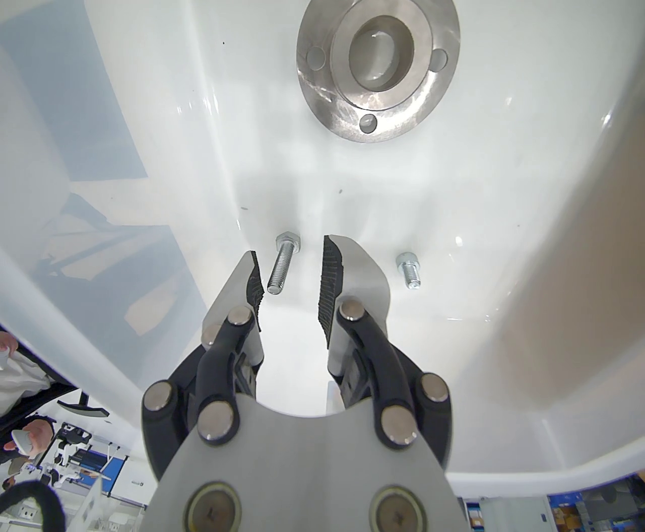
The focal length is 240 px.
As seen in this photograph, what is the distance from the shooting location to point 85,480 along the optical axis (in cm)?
380.9

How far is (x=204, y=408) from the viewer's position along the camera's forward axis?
58mm

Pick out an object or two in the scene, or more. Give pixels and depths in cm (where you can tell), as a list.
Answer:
- long bolt [280, 265]
- flange [323, 75]: 8.3 cm
- tray [504, 226]: 12.1 cm

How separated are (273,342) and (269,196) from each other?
5.68 inches

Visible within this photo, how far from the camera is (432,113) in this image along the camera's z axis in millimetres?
96

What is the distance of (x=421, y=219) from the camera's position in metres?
0.127

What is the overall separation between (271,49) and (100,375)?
12.5 centimetres

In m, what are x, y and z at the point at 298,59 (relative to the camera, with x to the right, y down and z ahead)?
(-0.005, -0.071, 0.084)

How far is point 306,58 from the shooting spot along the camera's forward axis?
0.082 m

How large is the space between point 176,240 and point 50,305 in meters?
0.109

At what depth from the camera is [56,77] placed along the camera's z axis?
0.083 metres

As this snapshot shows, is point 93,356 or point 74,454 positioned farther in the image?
point 74,454

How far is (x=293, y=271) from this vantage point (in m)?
0.163

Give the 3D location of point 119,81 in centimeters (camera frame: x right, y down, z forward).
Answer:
(-8.6, -7.9, 10.2)

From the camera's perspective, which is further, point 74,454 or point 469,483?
point 74,454

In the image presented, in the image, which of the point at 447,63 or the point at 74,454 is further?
the point at 74,454

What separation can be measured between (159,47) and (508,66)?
137mm

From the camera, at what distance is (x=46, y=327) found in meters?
0.052
